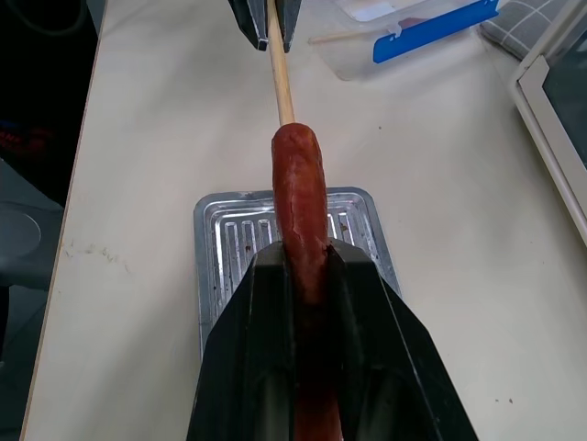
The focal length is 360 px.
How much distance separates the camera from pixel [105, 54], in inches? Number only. 13
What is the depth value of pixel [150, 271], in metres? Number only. 0.25
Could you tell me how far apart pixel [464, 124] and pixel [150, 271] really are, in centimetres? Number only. 29
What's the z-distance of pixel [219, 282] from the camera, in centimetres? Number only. 23
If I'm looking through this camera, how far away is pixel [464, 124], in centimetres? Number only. 33
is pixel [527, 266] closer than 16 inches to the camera yep
